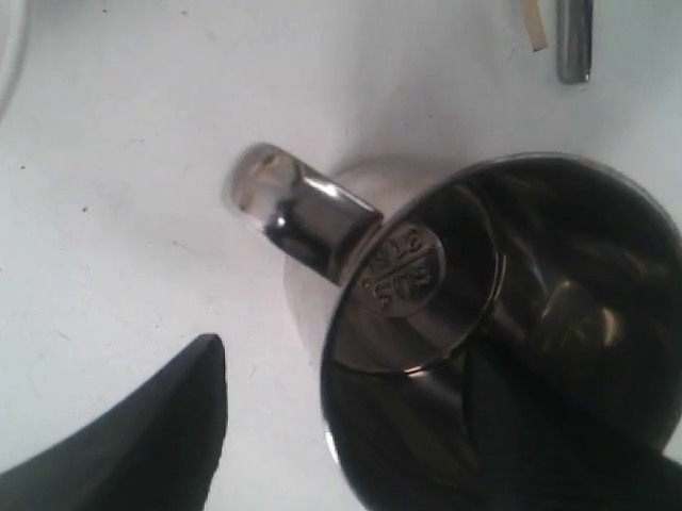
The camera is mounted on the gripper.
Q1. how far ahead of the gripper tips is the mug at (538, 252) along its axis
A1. 5.0 cm

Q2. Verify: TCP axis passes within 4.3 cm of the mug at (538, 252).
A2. no

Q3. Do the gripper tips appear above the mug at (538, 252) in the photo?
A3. no

